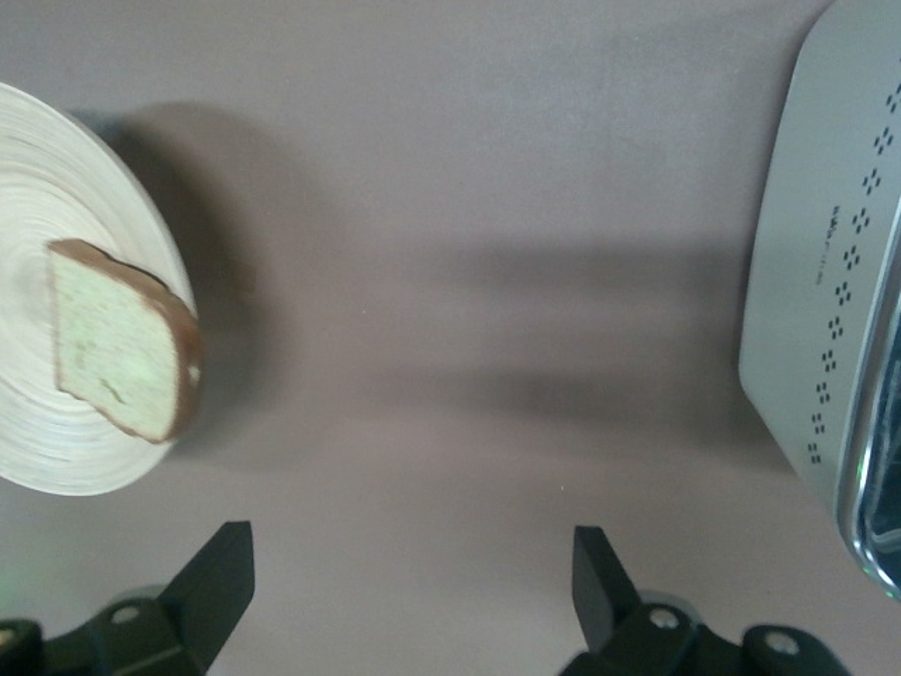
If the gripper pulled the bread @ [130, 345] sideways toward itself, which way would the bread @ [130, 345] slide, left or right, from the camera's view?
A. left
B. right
B. right

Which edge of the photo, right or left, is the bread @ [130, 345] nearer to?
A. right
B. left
B. left

